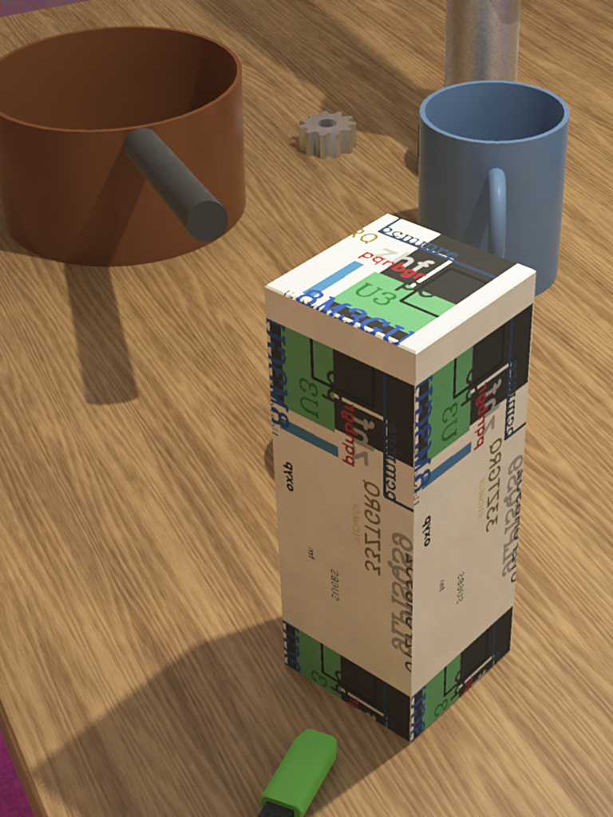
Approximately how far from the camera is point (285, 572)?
636 mm

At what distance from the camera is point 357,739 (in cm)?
63.4

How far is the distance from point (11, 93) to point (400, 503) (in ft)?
1.872

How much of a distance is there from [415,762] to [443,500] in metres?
0.123

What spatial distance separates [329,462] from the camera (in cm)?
57.9

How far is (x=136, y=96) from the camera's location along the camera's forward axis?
1069mm

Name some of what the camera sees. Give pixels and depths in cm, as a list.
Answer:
- gear (327, 135): 107.3 cm
- pot (97, 171): 92.2 cm

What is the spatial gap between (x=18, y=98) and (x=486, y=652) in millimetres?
561

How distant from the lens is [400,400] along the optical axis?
0.534 m

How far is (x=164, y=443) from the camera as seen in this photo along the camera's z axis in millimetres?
808

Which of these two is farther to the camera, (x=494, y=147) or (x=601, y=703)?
(x=494, y=147)

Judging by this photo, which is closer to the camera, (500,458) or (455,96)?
(500,458)

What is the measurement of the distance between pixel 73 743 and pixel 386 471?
0.629 feet

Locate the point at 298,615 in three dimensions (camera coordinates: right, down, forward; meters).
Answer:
(-0.004, 0.089, 0.645)

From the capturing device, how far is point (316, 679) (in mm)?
658

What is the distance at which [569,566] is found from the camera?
71.8 centimetres

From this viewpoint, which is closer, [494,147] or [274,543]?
[274,543]

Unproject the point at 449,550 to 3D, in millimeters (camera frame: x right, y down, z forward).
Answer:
(56, 56, 592)
